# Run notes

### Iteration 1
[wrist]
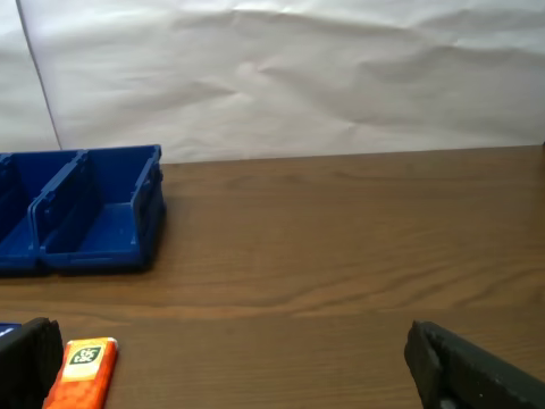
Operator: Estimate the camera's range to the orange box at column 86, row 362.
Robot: Somewhere near 0.255 m.
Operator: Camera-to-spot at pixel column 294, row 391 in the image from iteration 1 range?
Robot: 0.263 m from the camera.

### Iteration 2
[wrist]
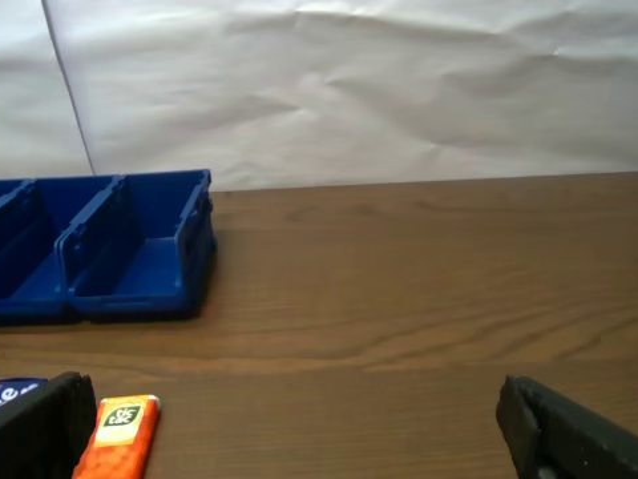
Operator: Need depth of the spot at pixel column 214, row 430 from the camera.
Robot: 0.279 m from the camera.
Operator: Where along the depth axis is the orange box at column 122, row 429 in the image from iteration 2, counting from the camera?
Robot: I'd estimate 0.258 m.
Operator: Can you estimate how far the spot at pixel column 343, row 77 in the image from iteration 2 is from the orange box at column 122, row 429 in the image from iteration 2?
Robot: approx 0.444 m
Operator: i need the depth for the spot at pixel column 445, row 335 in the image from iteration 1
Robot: 0.089 m from the camera.
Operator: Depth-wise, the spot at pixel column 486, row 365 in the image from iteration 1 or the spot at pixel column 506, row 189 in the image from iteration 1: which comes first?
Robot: The spot at pixel column 486, row 365 in the image from iteration 1.
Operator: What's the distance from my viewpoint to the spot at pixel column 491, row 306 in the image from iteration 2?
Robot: It's roughly 0.385 m from the lens.
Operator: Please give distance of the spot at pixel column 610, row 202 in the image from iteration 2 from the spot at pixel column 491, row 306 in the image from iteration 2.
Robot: Around 0.292 m.
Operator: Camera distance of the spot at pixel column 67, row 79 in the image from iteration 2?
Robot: It's 0.512 m away.
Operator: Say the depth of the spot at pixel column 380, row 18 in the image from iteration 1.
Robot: That's 0.528 m.
